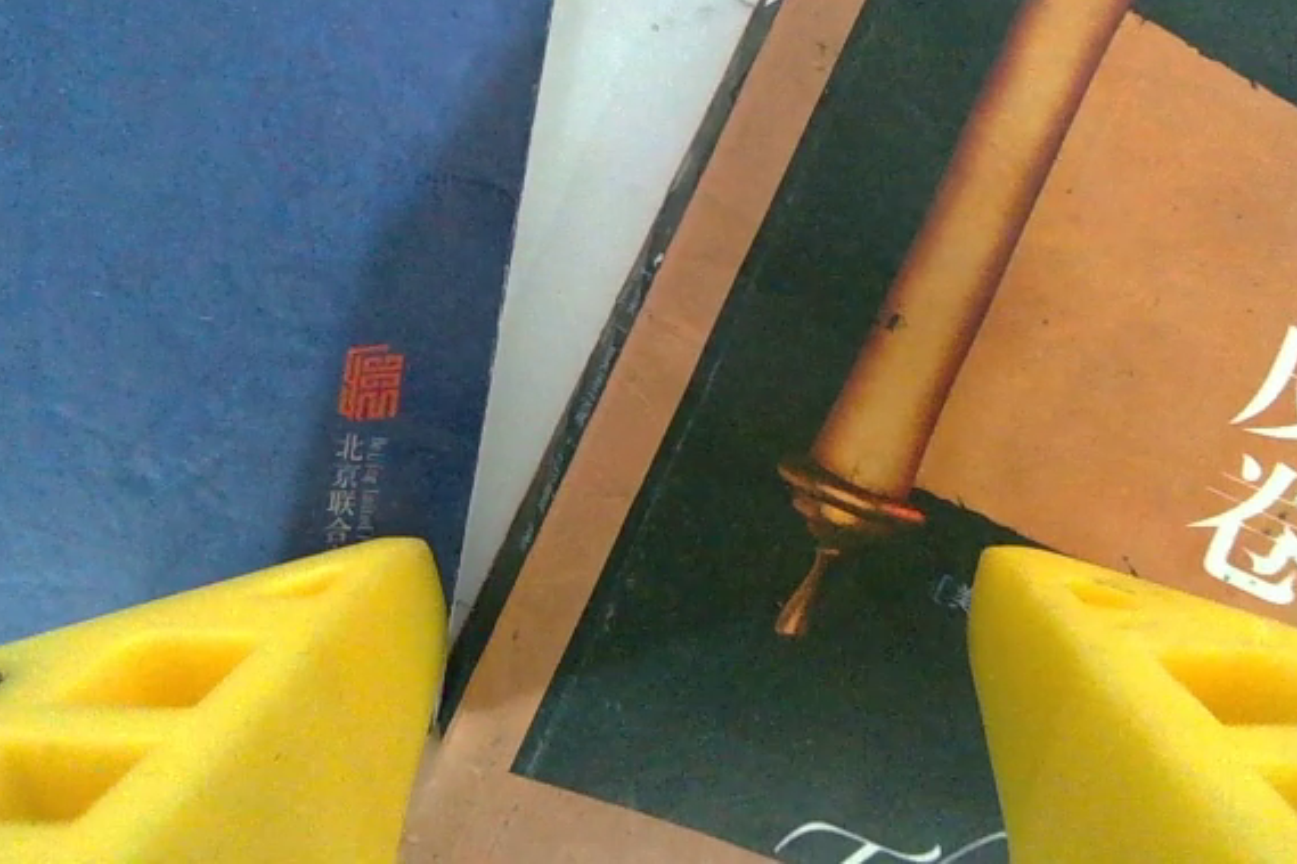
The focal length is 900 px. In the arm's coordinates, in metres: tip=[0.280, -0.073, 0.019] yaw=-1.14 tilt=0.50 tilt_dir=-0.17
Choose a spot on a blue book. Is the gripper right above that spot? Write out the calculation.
Blue book: pixel (219, 226)
Where the gripper would land: (703, 590)
Error right in the image ≈ -0.046 m
Error up in the image ≈ 0.038 m
Image right, in the arm's axes = (cos(yaw), sin(yaw)) = (cos(-1.14), sin(-1.14)) = (0.418, -0.909)
Image up, in the arm's axes = (-sin(yaw), cos(yaw)) = (0.909, 0.418)
Move = error right × image right + error up × image up = -0.046 × (0.418, -0.909) + 0.038 × (0.909, 0.418) = (0.015, 0.058) m
Goal = tip + move = (0.280, -0.073) + (0.015, 0.058) = (0.295, -0.015) m
Length of the move = √(0.015² + 0.058²) = 0.060 m
Lined up (within 0.02 m)? 0.060 ≥ 0.02, so no
